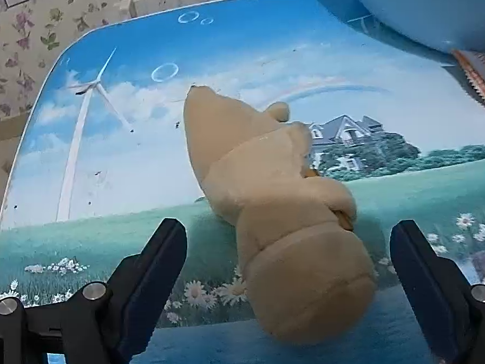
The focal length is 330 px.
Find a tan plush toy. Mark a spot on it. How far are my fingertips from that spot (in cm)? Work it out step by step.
Where the fingertips would meet: pixel (285, 221), depth ≈ 13.1 cm
Tan plush toy: pixel (307, 270), depth ≈ 9.5 cm
Ahead = object depth - fingertip depth = 9.5 - 13.1 = -3.6 cm
Right of the fingertips ≈ 0.7 cm
Down from the fingertips ≈ 0.6 cm
Distance = √(ahead² + right² + down²) = √((-3.6)² + 0.7² + 0.6²) = 3.7 cm
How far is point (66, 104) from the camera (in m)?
0.214
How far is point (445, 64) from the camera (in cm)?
23.1
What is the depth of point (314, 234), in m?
0.103
